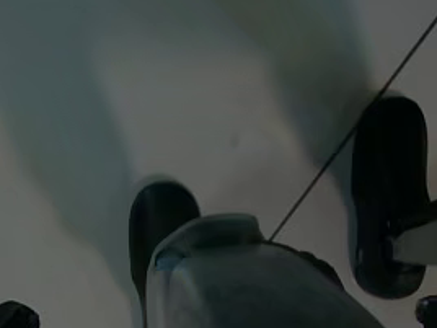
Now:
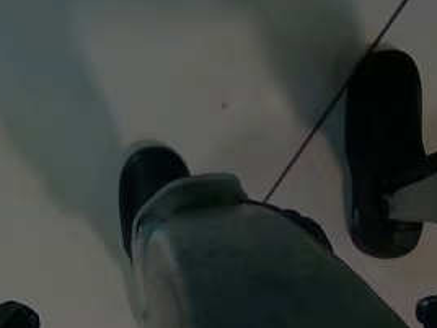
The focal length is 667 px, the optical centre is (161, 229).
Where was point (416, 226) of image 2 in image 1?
[419, 268]
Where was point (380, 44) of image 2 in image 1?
[388, 91]
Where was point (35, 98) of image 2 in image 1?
[51, 130]
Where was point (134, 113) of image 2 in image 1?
[147, 148]
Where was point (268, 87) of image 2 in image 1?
[278, 127]
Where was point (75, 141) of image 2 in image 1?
[88, 172]
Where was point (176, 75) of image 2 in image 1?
[189, 113]
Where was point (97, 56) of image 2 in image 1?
[113, 91]
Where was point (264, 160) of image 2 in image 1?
[272, 198]
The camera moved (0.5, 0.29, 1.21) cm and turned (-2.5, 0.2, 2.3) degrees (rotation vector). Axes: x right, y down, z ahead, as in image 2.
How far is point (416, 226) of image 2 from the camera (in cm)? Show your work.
Same point in image 1: (419, 268)
Lens distortion: small
Without the rotation = (419, 268) rotated by (2.5, -0.2, -2.3) degrees = (417, 229)
Shift in y = 229 - 226 = 3 px, too small to triangulate
Estimated depth: about 57.1 cm
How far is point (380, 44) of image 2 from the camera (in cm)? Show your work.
Same point in image 1: (388, 91)
Lens distortion: small
Without the rotation = (388, 91) rotated by (2.5, -0.2, -2.3) degrees = (381, 51)
Shift in y = 51 - 44 = 7 px, too small to triangulate
Estimated depth: about 59.8 cm
